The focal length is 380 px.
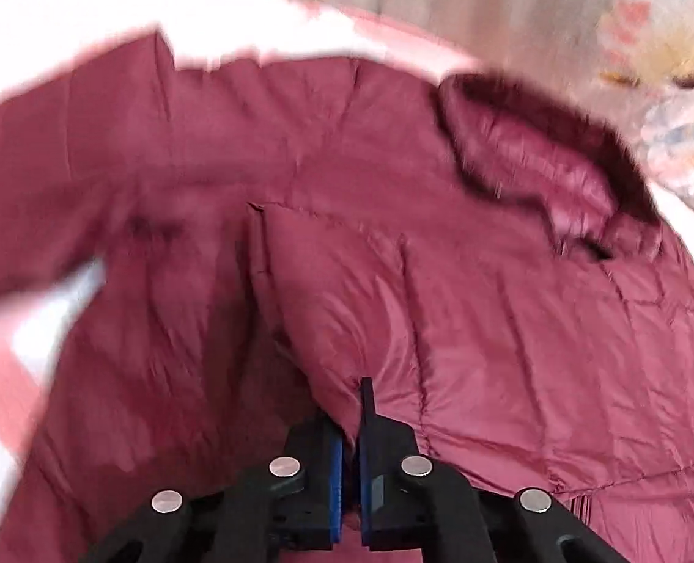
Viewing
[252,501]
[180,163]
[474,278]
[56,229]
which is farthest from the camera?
[474,278]

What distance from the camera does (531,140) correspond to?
28.6cm

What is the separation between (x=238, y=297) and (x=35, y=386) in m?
0.103

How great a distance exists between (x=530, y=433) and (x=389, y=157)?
179mm

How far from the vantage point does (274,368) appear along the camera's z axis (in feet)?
0.459

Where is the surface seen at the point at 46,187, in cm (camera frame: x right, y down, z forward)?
(-15.2, -4.9, 14.2)

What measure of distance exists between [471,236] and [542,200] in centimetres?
8.8

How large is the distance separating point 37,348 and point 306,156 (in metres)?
0.174

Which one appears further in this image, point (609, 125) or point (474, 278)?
point (609, 125)

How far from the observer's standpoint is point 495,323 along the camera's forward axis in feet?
0.584

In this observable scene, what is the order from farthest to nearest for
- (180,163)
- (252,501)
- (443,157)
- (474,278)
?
(443,157) → (474,278) → (180,163) → (252,501)

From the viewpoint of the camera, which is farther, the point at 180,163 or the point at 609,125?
the point at 609,125

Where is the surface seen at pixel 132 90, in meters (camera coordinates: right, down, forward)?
(-0.120, -0.108, 0.167)

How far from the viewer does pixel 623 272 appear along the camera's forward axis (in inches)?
9.24

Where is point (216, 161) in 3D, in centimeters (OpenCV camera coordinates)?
(-6.7, -6.2, 18.0)

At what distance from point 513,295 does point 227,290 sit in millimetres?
150

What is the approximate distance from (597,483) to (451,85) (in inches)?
10.99

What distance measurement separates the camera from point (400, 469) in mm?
75

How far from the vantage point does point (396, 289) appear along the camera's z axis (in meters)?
0.166

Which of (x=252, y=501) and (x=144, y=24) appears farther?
(x=144, y=24)

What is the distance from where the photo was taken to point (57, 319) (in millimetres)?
134

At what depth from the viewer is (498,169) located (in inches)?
9.75

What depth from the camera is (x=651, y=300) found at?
0.225 meters
